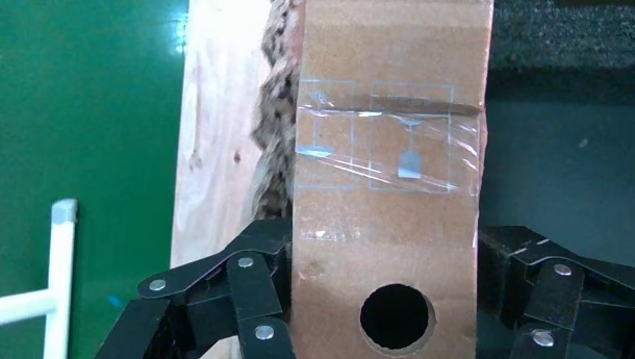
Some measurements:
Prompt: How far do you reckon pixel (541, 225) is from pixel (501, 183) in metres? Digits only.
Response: 0.049

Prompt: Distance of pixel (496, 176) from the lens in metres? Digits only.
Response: 0.389

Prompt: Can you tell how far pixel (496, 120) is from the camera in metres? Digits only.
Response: 0.389

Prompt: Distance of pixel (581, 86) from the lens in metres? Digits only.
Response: 0.325

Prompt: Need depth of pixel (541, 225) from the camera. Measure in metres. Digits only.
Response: 0.377

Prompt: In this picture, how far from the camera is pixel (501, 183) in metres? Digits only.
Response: 0.388

